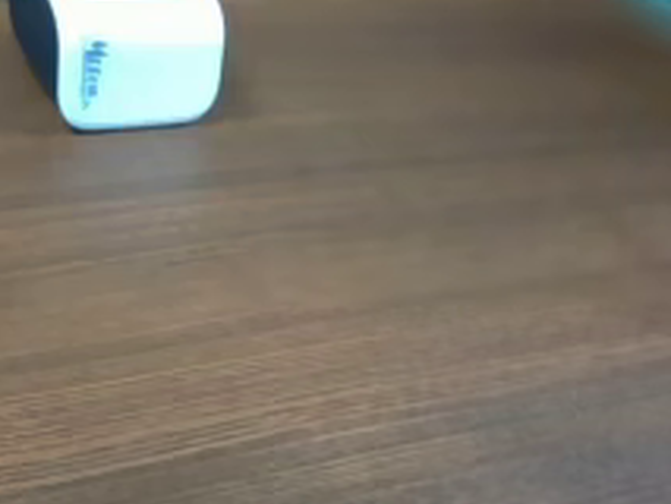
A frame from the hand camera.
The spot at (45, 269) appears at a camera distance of 40cm.
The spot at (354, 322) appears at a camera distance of 43cm.
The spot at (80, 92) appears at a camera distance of 48cm.
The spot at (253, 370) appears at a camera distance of 39cm.
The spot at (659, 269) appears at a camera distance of 52cm.
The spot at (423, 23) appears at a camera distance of 72cm.
